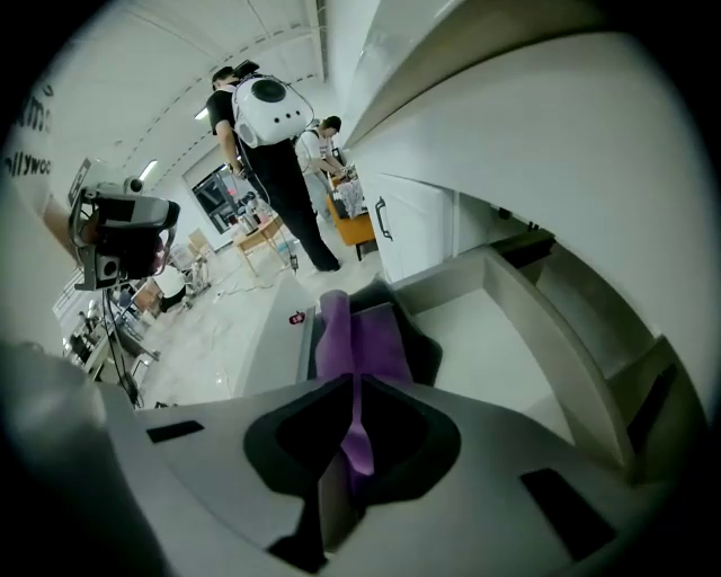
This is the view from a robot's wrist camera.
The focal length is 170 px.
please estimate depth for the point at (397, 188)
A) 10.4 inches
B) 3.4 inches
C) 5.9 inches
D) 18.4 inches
A) 10.4 inches

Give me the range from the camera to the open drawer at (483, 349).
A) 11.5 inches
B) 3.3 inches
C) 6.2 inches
C) 6.2 inches

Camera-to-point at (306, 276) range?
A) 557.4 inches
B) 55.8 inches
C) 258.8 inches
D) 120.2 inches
B) 55.8 inches

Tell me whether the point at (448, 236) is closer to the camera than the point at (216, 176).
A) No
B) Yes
B) Yes

